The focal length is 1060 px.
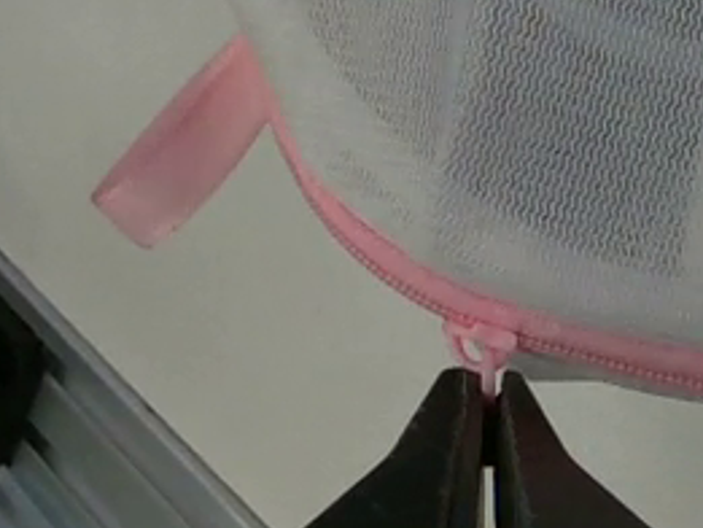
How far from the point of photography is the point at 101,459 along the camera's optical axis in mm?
382

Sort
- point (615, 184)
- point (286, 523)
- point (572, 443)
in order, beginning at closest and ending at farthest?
point (615, 184) → point (572, 443) → point (286, 523)

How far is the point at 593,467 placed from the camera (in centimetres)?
25.6

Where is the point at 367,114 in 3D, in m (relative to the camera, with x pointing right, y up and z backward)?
(0.002, 0.018, -0.125)

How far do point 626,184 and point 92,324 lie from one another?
297 millimetres

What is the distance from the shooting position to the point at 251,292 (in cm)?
33.2

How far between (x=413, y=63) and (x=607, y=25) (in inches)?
0.90

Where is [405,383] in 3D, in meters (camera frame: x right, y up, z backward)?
(0.015, -0.033, -0.294)

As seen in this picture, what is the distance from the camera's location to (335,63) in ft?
0.415

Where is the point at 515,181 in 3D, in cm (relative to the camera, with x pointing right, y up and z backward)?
(1.9, 0.9, -11.9)

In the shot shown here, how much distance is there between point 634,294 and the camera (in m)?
0.115

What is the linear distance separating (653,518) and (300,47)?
0.166 m

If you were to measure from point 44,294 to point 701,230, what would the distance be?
32.8 centimetres

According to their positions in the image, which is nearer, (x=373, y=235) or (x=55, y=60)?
(x=373, y=235)

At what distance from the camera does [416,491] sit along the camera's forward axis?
0.102 metres

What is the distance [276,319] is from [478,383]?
0.622 ft

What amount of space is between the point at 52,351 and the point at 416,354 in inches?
6.47

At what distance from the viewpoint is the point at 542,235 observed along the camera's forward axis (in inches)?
4.65

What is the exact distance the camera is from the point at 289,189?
31.9 centimetres

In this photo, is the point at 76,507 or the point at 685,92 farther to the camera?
the point at 76,507

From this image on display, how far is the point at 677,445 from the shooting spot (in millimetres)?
241

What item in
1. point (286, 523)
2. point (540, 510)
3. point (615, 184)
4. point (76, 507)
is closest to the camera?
point (540, 510)

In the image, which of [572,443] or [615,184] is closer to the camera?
[615,184]
